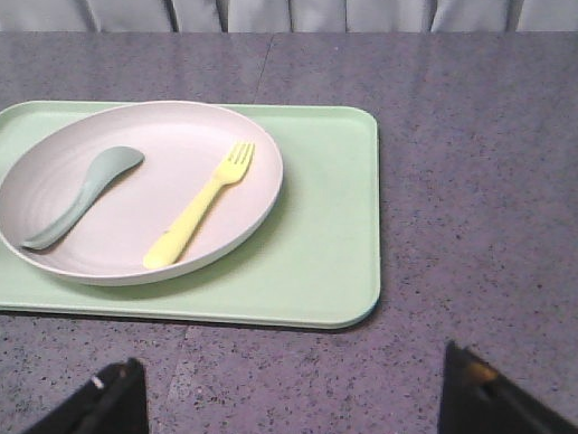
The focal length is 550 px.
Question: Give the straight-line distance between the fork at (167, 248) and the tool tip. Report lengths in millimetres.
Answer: 302 mm.

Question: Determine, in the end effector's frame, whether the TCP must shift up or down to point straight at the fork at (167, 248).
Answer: Move the gripper down.

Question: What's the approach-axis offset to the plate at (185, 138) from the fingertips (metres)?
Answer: Looks like 0.418 m.

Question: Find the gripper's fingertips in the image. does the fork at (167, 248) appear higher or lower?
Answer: The fork at (167, 248) is higher in the image.

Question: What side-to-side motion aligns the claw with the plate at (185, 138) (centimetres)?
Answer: It's 9.4 cm to the left.

